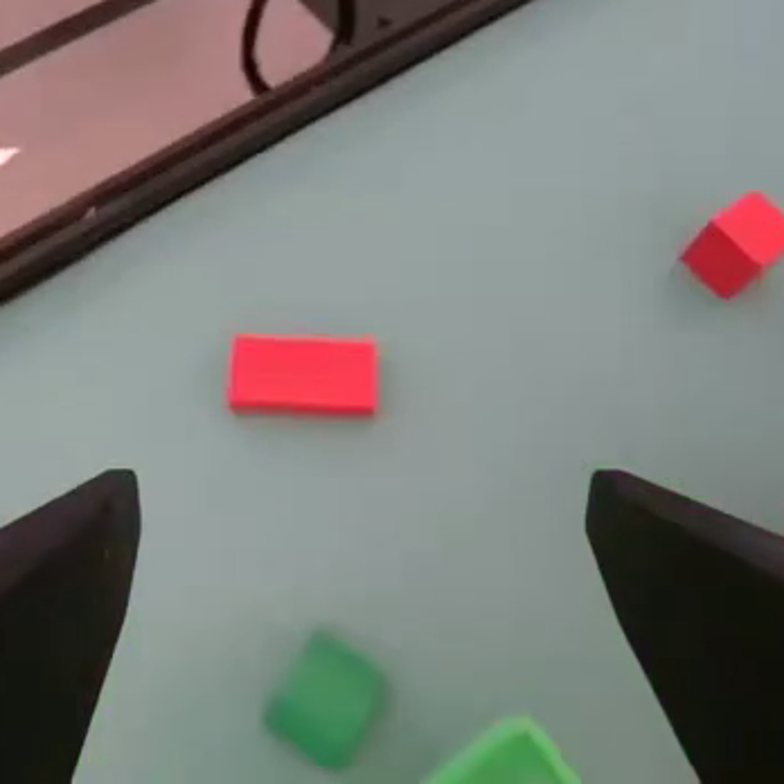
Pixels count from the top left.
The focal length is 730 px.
(1) With the camera turned upside down around its lens axis, which side of the red block seen at (746, 239) would the green block seen at (325, 706) be on, right or left? Return JSON.
Solution: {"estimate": "right"}
(2) Pick the item nearer the photo's right edge: the green block seen at (325, 706) or the red block seen at (746, 239)? Return JSON.
Solution: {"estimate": "the red block"}
(3) Treating the picture as a map oriented with south at the top, which is further south: the green block seen at (325, 706) or the red block seen at (746, 239)? Return JSON.
Solution: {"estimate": "the red block"}
